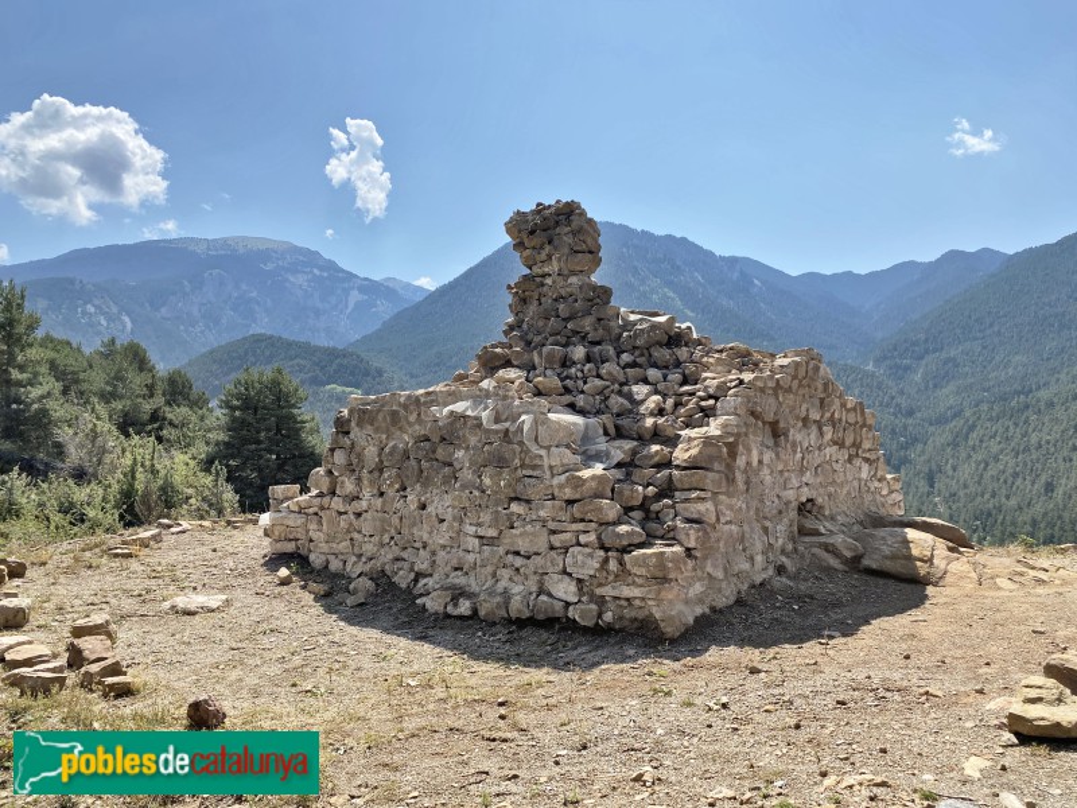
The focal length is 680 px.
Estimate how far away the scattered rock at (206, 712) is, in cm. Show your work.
Edge pixels: (186, 714), (226, 714)
Actual size ≈ 27.6 cm
Apparent size = 226 - 186 = 40 px
Depth = focal length · actual size / apparent size = 680 · 27.6 / 40 = 469.2 cm
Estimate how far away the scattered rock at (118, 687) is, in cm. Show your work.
Edge pixels: (100, 689), (135, 683)
Actual size ≈ 28.2 cm
Apparent size = √((135 - 100)² + (689 - 683)²) = 36 px
Depth = focal length · actual size / apparent size = 680 · 28.2 / 36 = 532.7 cm
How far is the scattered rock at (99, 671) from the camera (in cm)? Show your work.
Edge pixels: (79, 681), (121, 662)
Actual size ≈ 38.0 cm
Apparent size = √((121 - 79)² + (681 - 662)²) = 46 px
Depth = focal length · actual size / apparent size = 680 · 38.0 / 46 = 561.7 cm
